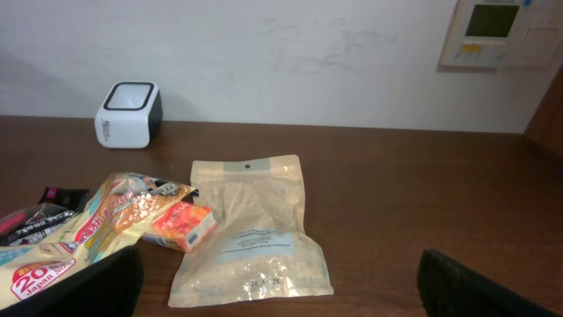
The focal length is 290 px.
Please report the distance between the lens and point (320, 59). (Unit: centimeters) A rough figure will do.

57 cm

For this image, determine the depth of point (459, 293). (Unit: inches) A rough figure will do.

3 in

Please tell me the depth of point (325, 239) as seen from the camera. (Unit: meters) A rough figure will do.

0.33 m

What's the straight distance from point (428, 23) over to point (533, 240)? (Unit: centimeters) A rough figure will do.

41 cm

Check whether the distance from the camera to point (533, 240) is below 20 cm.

no

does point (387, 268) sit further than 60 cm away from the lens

no

